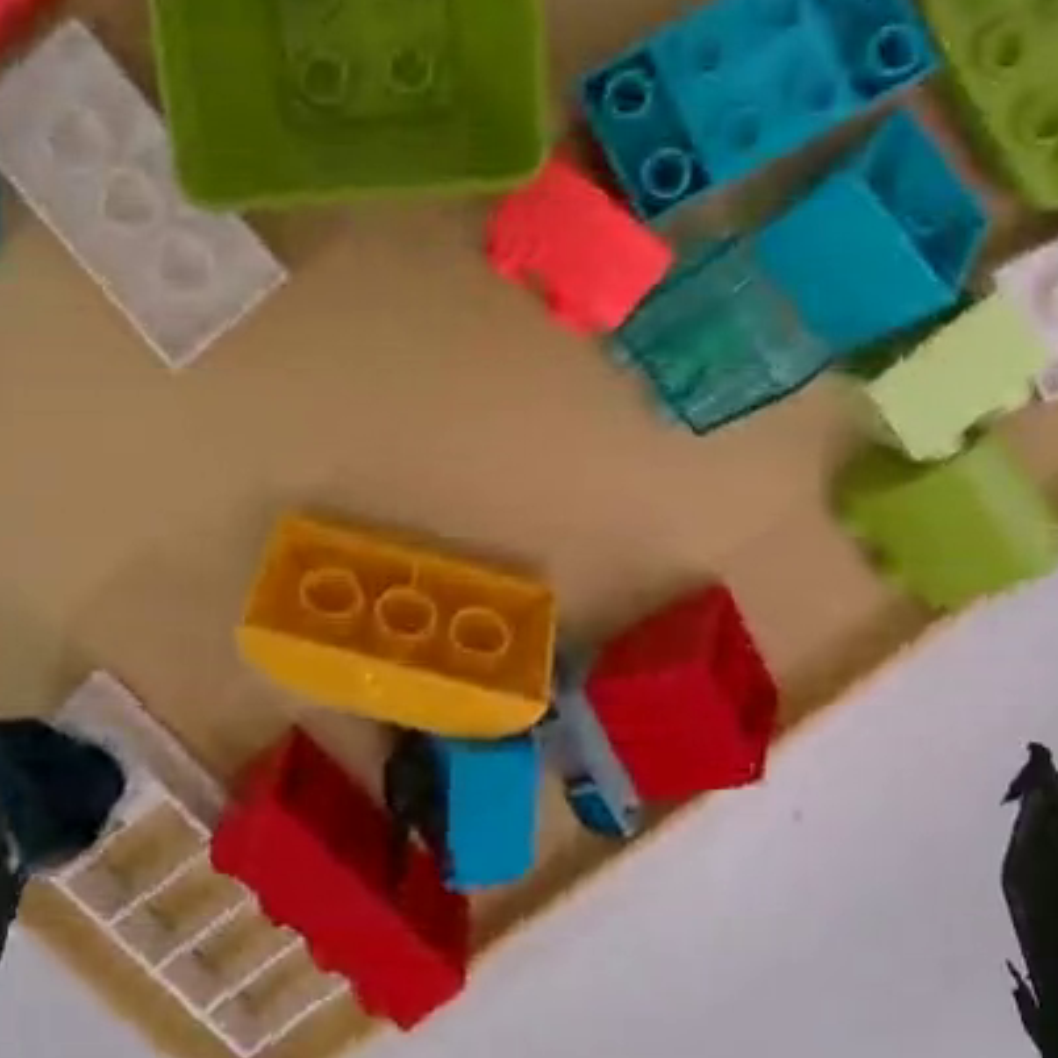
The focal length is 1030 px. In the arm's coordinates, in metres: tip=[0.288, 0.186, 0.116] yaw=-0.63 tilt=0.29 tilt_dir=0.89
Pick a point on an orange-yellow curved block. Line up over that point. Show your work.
Orange-yellow curved block: pixel (401, 625)
Where the gripper would land: (497, 511)
Gap right in the picture ~ -0.020 m
Gap up in the picture ~ -0.021 m
Picture right, in the arm's axes = (cos(yaw), sin(yaw)) = (cos(-0.63), sin(-0.63)) = (0.808, -0.589)
Picture up, in the arm's axes = (-sin(yaw), cos(yaw)) = (0.589, 0.808)
Move = gap right * picture right + gap up * picture up = -0.020 * (0.808, -0.589) + (-0.021) * (0.589, 0.808) = (-0.029, -0.005) m
Target = tip + move = (0.288, 0.186) + (-0.029, -0.005) = (0.259, 0.181) m
Length of the move = sqrt((-0.029)**2 + (-0.005)**2) = 0.029 m
Lined up already (within 0.02 m)? 0.029 >= 0.02, so no
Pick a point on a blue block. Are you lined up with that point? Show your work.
Blue block: pixel (490, 811)
Where the gripper would land: (497, 511)
Gap right in the picture ~ -0.002 m
Gap up in the picture ~ -0.058 m
Picture right, in the arm's axes = (cos(yaw), sin(yaw)) = (cos(-0.63), sin(-0.63)) = (0.808, -0.589)
Picture up, in the arm's axes = (-sin(yaw), cos(yaw)) = (0.589, 0.808)
Move = gap right * picture right + gap up * picture up = -0.002 * (0.808, -0.589) + (-0.058) * (0.589, 0.808) = (-0.036, -0.046) m
Target = tip + move = (0.288, 0.186) + (-0.036, -0.046) = (0.252, 0.140) m
Length of the move = sqrt((-0.036)**2 + (-0.046)**2) = 0.058 m
Lined up (within 0.02 m)? 0.058 >= 0.02, so no
